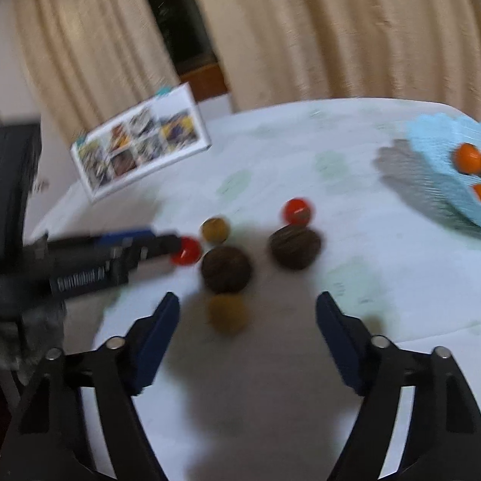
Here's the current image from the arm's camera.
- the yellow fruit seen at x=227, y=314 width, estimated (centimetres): 2.6
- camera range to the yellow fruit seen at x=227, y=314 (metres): 0.140
